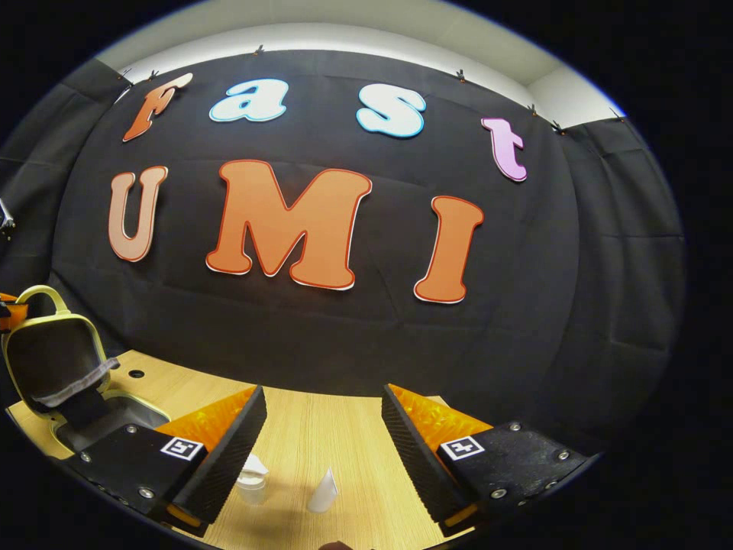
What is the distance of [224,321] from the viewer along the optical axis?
0.54 m

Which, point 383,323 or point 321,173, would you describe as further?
point 383,323

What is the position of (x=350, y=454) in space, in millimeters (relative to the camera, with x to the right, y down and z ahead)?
(-9, 444, 402)

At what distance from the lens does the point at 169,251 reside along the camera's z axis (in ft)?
1.54

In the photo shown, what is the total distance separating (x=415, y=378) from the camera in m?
0.66

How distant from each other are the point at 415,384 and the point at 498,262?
1.547 feet

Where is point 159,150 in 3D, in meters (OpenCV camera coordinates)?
(-0.543, -0.414, 0.407)

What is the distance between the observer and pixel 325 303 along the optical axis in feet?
1.86

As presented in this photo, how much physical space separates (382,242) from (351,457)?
55.9 centimetres

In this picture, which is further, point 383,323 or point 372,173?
point 383,323

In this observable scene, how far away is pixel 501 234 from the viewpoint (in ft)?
2.07

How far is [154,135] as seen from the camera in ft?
1.27

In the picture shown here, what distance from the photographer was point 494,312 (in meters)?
0.66

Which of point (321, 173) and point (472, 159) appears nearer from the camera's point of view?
point (321, 173)

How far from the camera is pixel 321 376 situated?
61.5 cm

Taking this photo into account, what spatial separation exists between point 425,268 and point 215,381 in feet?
2.25

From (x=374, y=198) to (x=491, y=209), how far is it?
0.35 metres

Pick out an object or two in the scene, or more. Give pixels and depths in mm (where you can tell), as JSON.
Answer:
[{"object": "wooden table", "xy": [303, 428], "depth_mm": 466}, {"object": "white tube", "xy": [324, 488]}, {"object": "small pale yellow suitcase", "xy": [51, 360]}, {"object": "white pump bottle", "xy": [250, 477]}]
